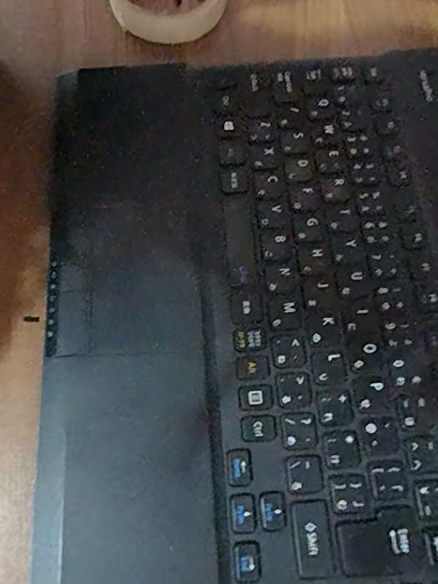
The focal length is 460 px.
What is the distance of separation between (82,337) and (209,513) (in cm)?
10.4

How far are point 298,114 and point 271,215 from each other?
73 mm

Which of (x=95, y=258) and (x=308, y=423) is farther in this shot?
(x=95, y=258)

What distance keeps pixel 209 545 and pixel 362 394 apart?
0.326ft

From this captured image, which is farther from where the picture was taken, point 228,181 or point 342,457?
point 228,181

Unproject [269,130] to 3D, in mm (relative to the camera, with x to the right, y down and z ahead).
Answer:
(31, -99, 276)

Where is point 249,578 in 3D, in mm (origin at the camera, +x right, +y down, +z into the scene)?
(13, 124, 205)

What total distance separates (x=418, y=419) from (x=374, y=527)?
5.3 cm

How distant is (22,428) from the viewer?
24.8 centimetres

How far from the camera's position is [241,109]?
280 mm

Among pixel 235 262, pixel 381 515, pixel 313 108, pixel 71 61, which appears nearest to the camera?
pixel 381 515

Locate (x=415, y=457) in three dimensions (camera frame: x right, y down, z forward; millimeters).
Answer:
(92, 77, 221)

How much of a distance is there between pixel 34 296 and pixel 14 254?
1.25 inches

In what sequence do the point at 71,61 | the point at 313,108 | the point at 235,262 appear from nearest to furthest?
the point at 235,262 → the point at 313,108 → the point at 71,61

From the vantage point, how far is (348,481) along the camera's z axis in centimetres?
21.8

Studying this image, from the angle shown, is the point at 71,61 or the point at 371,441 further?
the point at 71,61

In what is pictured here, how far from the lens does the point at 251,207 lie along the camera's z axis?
0.26 metres

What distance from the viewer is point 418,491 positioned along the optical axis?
217 millimetres

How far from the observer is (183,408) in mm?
228

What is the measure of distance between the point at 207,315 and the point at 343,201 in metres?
0.10

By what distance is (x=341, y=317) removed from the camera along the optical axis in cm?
24.1

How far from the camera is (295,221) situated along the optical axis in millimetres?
258

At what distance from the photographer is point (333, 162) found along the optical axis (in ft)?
0.89
